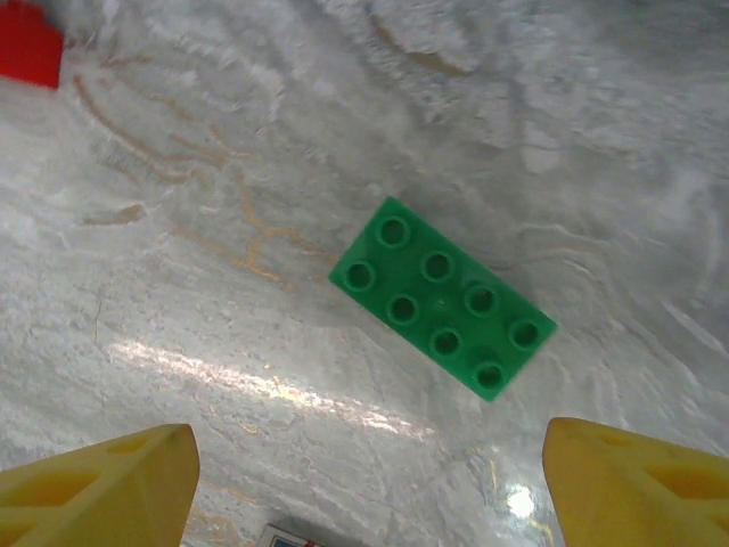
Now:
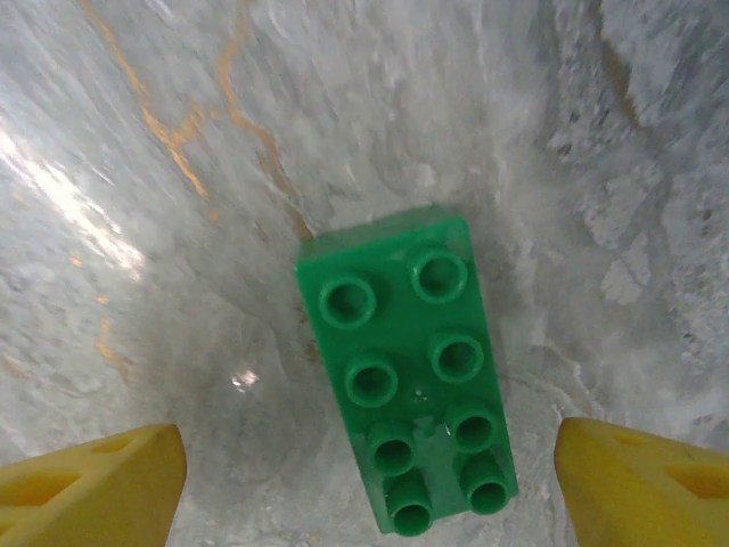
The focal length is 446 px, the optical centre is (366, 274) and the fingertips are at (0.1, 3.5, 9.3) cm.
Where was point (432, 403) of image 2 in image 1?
[452, 303]
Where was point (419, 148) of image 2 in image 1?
[360, 179]
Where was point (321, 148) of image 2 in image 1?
[315, 216]
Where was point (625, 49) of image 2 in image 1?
[426, 47]
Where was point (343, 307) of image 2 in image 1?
[361, 280]
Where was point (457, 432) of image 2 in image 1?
[473, 308]
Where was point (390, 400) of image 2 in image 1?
[420, 312]
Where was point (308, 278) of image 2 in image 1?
[336, 278]
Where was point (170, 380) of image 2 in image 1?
[326, 390]
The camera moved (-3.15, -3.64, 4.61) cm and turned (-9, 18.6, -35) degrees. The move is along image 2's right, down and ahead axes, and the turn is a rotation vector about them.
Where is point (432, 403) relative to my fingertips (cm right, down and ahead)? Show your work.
In image 1: (452, 303)
Lens distortion: small
Corrected for the turn = (452, 303) rotated by (9, -18.6, 35) degrees = (303, 237)
Shift in y = 237 - 403 = -166 px
Pixels from centre = 237 - 274 = -37 px
Depth = (focal length * move down - pixels from centre * move ahead) / shift = (446 * (-3.64) - (-37) * 4.61) / (-166) = (-1623.44 - (-170.57)) / (-166) = -1452.87 / (-166) = 8.8 cm
Right of the camera = (x - centre x) * depth / focal length = (432 - 366) * 8.8 / 446 = 1.3 cm
Down from the camera = (y - centre y) * depth / focal length = (403 - 274) * 8.8 / 446 = 2.5 cm
From the fingertips = (right, down, depth) - fingertips = (1.3, 2.5, 8.8) - (0.1, 3.5, 9.3) = (1.2, -1.0, -0.5) cm
Between the fingers? maybe
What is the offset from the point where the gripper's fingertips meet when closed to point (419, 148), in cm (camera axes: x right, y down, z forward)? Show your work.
In image 1: (360, 179)
Lens distortion: small
Corrected for the turn = (360, 179) rotated by (9, -18.6, 35) degrees = (299, 71)
Shift in x = 299 - 419 = -120 px
Pixels from centre = 299 - 366 = -67 px
Depth = (focal length * move right - pixels from centre * move ahead) / shift = (446 * (-3.15) - (-67) * 4.61) / (-120) = (-1404.9 - (-308.87)) / (-120) = -1096.03 / (-120) = 9.1 cm
Right of the camera = (x - centre x) * depth / focal length = (419 - 366) * 9.1 / 446 = 1.1 cm
Down from the camera = (y - centre y) * depth / focal length = (148 - 274) * 9.1 / 446 = -2.6 cm
From the fingertips = (right, down, depth) - fingertips = (1.1, -2.6, 9.1) - (0.1, 3.5, 9.3) = (1.0, -6.1, -0.2) cm
Between the fingers? no
